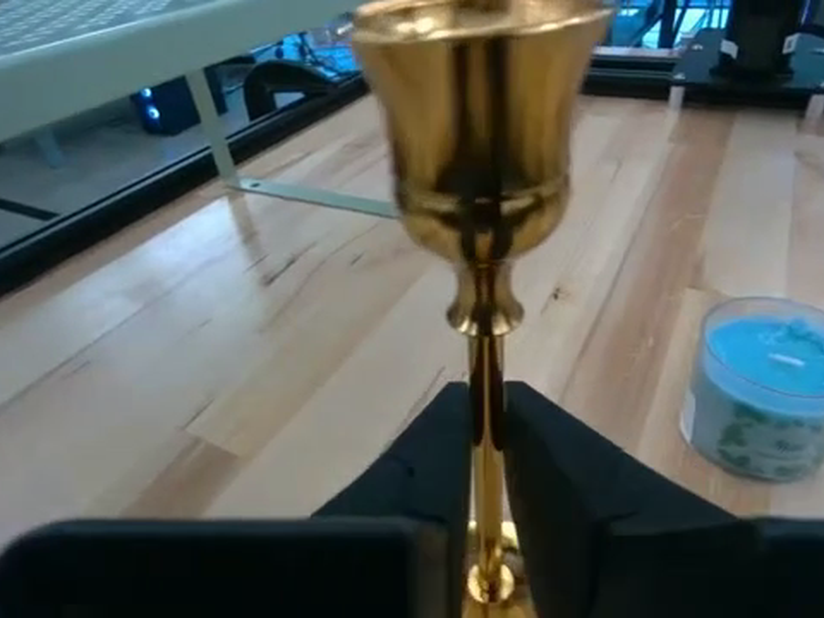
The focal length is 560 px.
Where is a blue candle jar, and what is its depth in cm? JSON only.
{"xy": [787, 363], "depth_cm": 18.0}
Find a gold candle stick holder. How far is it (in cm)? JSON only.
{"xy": [474, 62], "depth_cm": 5.8}
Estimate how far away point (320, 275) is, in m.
0.32
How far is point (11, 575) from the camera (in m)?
0.04
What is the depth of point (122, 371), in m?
0.26
